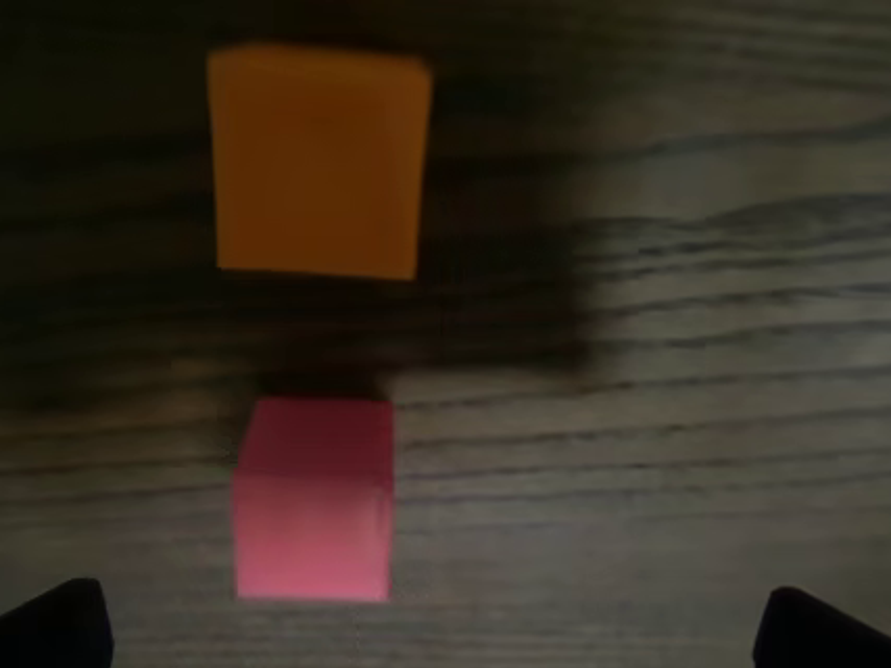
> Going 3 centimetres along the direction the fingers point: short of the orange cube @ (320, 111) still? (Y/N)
N
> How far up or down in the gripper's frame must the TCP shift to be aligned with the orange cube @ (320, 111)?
6.7 centimetres up
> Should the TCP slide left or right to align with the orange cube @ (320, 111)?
Left
